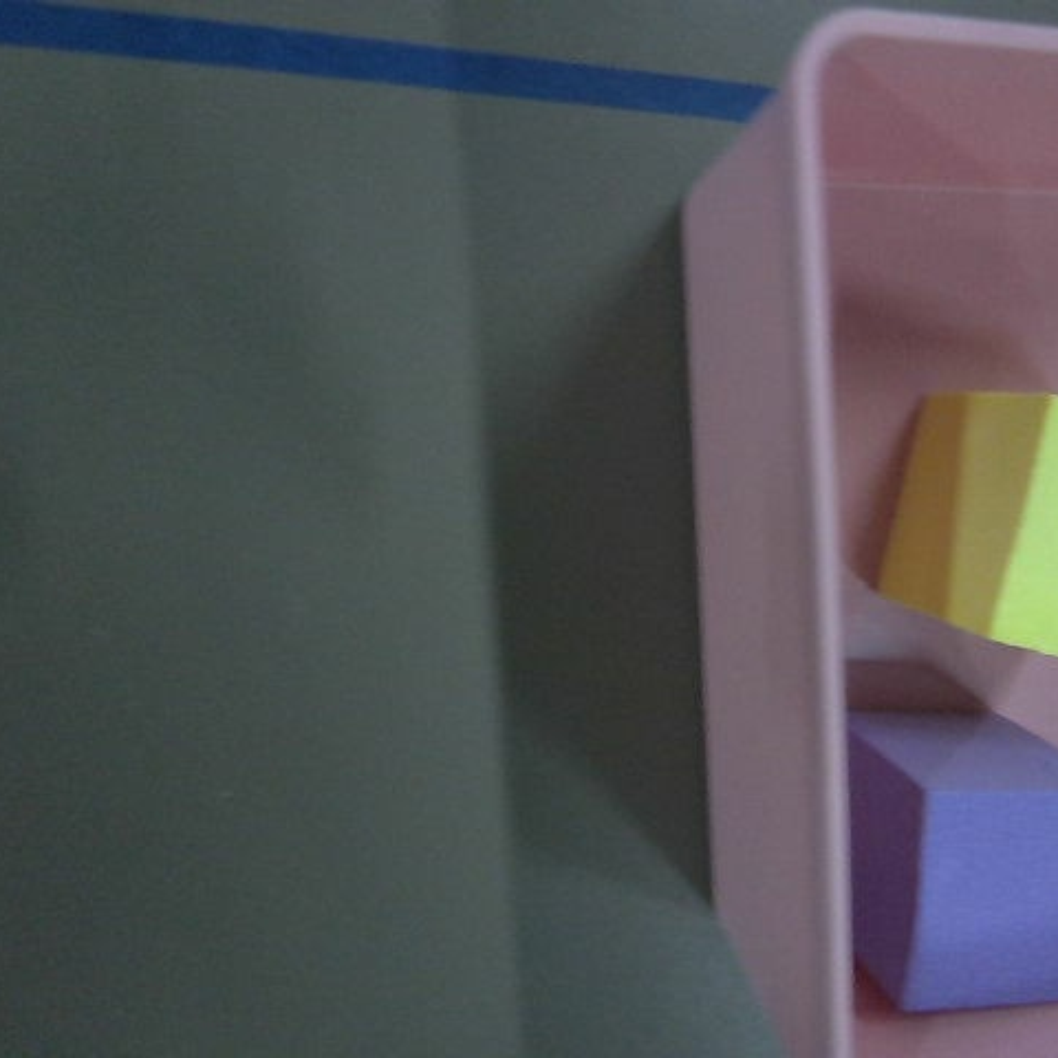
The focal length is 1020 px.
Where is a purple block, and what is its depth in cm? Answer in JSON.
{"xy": [988, 836], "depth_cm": 26.2}
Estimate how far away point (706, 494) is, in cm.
28.2
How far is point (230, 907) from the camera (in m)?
0.277
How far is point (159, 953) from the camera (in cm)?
27.4
